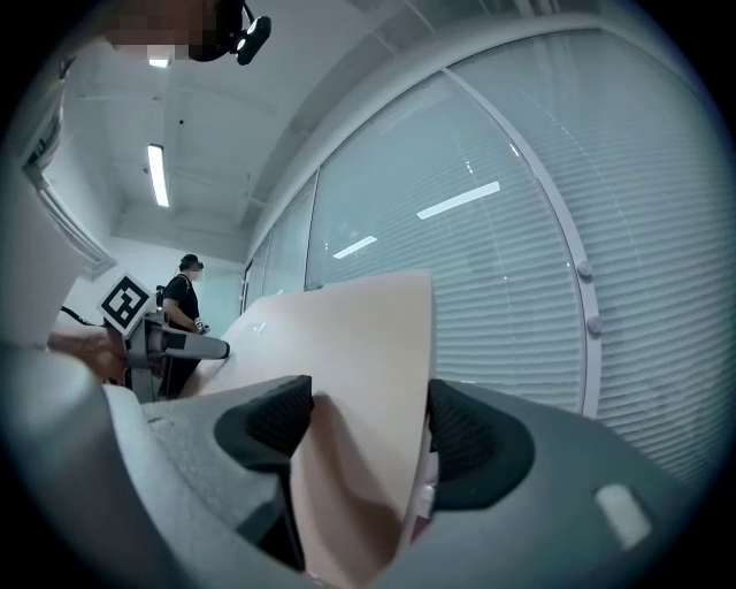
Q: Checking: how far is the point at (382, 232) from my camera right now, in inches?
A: Looks like 24.9 inches.
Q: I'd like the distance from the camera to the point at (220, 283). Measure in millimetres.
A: The depth is 3072 millimetres.
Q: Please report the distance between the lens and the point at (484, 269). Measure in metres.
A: Its depth is about 0.374 metres.
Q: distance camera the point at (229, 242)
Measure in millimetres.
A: That's 3337 millimetres.
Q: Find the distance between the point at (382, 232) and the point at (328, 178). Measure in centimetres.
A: Best guess: 79.2 centimetres.
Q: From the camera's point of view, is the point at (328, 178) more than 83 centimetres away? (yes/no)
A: Yes.
